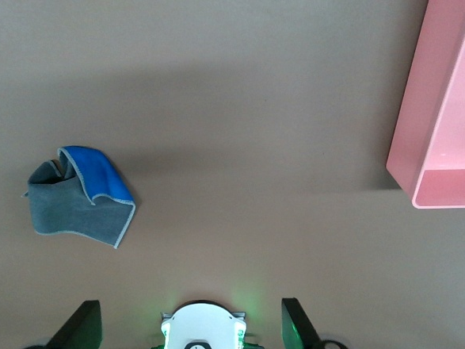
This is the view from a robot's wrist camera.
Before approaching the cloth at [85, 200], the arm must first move 0.200m left and 0.004m up.
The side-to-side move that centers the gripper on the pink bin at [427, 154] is 0.279m right.
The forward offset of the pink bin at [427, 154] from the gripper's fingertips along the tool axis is 0.222m.
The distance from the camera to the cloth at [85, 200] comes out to 0.514m.
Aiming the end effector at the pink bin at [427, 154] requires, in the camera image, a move up.
